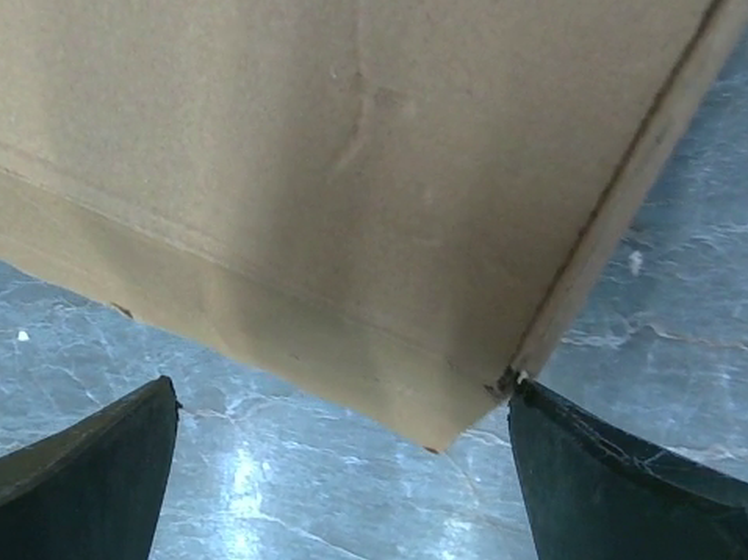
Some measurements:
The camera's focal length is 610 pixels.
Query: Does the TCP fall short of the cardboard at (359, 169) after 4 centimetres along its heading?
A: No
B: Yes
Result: A
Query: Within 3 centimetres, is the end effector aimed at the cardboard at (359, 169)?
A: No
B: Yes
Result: A
